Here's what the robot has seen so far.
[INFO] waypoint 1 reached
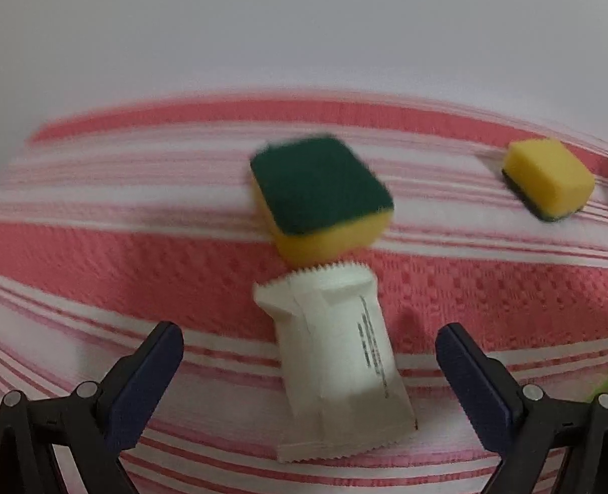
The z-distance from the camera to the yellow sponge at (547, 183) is fifteen centimetres.
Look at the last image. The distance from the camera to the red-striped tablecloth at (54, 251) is sixteen centimetres.
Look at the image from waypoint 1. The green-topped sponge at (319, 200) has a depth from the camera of fourteen centimetres.
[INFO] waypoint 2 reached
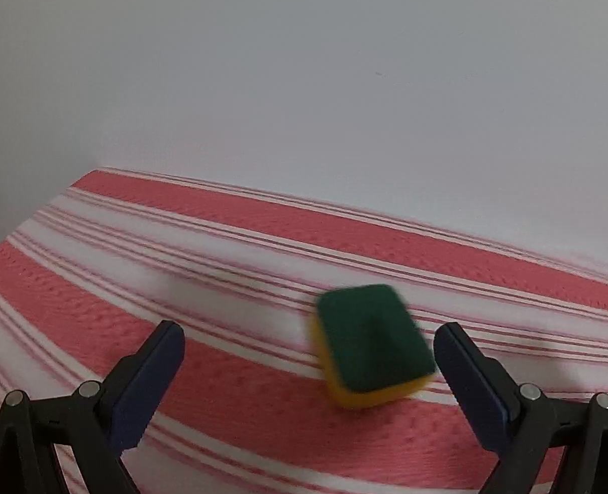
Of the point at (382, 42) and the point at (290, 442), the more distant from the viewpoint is the point at (382, 42).
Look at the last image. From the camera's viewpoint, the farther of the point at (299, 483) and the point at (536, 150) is the point at (536, 150).
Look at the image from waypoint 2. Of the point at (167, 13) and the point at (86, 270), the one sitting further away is the point at (167, 13).
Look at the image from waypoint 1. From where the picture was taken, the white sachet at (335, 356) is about eleven centimetres away.
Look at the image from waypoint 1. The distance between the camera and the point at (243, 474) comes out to nine centimetres.
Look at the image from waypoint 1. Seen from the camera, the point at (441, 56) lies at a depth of twenty-four centimetres.
